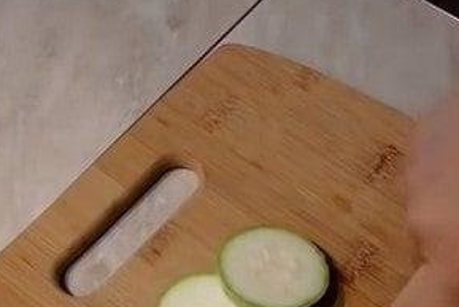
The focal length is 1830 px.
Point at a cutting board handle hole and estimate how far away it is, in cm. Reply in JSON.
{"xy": [131, 231], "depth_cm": 96.3}
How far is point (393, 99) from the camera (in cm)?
100.7
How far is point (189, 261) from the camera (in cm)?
93.9
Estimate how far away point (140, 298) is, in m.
0.927
